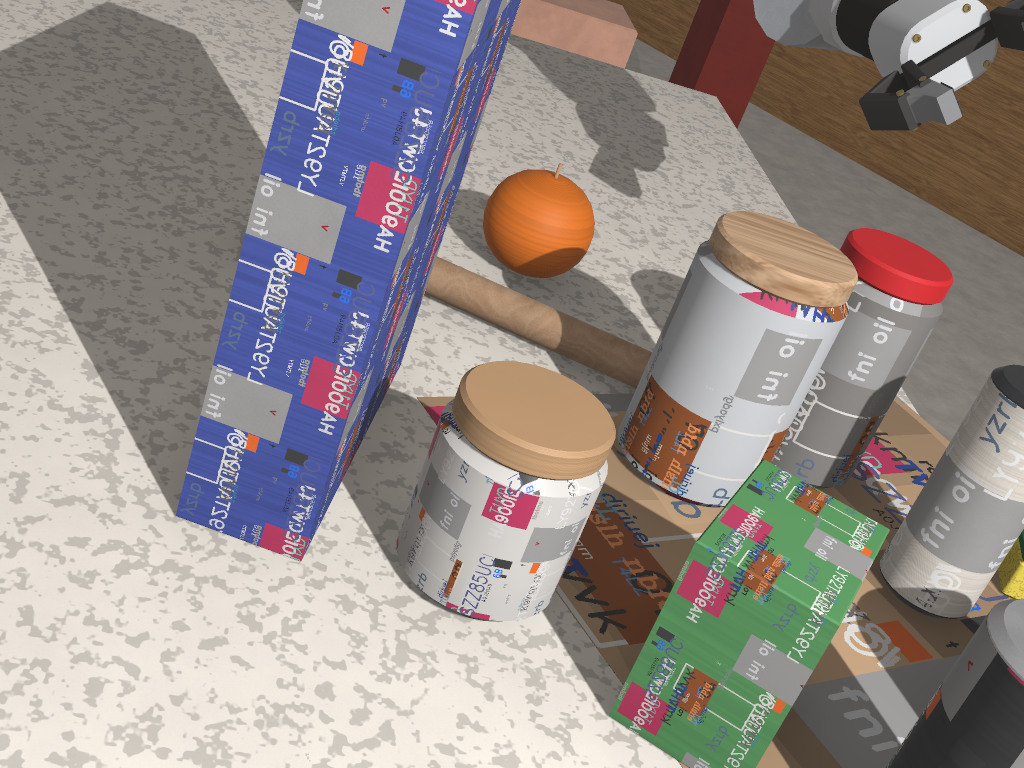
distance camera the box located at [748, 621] around 50.1 centimeters
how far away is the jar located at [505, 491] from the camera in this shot around 53.1 centimeters
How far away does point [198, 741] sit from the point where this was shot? around 46.7 centimeters
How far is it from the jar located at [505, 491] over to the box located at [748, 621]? around 10.9 centimeters
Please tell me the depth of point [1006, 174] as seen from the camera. around 397.8 centimeters
